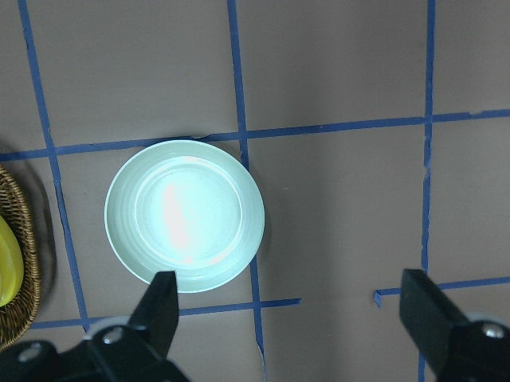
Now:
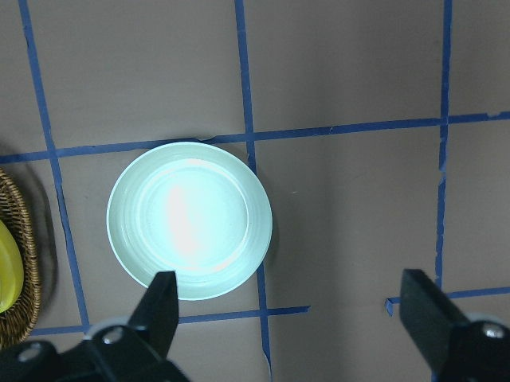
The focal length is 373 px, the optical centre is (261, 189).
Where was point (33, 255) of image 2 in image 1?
[32, 249]
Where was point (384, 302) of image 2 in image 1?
[373, 294]
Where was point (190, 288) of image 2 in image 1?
[185, 281]
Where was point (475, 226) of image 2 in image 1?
[459, 220]
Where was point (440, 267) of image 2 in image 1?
[426, 260]
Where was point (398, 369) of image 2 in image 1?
[387, 359]
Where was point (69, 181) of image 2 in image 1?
[68, 178]
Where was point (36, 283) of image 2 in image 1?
[36, 277]
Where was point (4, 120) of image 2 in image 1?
[4, 119]
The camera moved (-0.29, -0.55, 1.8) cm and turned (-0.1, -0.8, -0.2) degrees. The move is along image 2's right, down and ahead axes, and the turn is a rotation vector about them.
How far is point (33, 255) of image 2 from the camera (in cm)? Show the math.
Same point in image 1: (32, 249)
Lens distortion: small
With the camera's turn undone = (32, 249) rotated by (0.1, 0.8, 0.2) degrees = (39, 247)
Shift in y = 247 - 255 = -8 px, too small to triangulate
Estimated depth: about 44.4 cm
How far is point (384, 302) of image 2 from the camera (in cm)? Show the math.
Same point in image 1: (373, 294)
Lens distortion: small
With the camera's turn undone = (373, 294) rotated by (0.1, 0.8, 0.2) degrees = (378, 294)
Shift in y = 294 - 302 = -8 px, too small to triangulate
Estimated depth: about 50.9 cm
